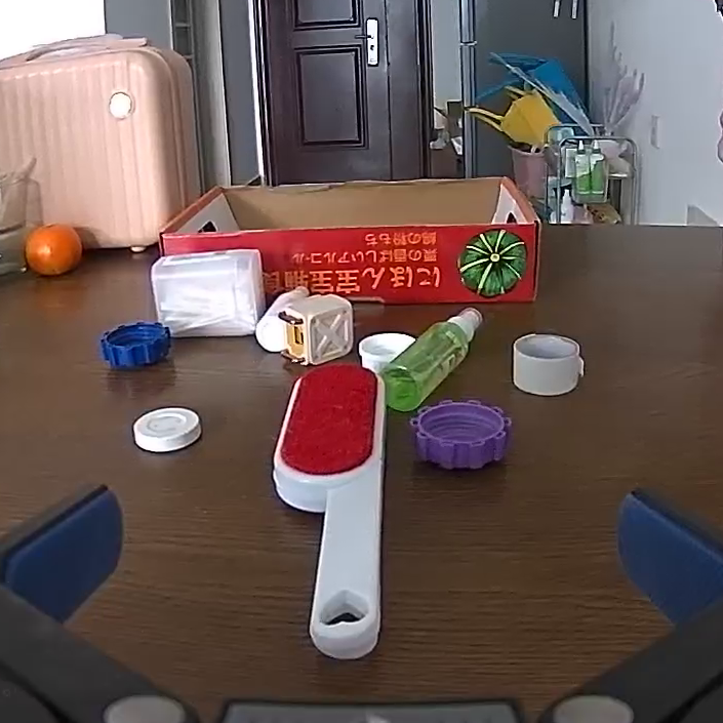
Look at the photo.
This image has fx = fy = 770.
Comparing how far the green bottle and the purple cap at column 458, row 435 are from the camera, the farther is the green bottle.
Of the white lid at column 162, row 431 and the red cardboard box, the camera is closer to the white lid.
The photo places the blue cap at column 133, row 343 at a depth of 546 millimetres.
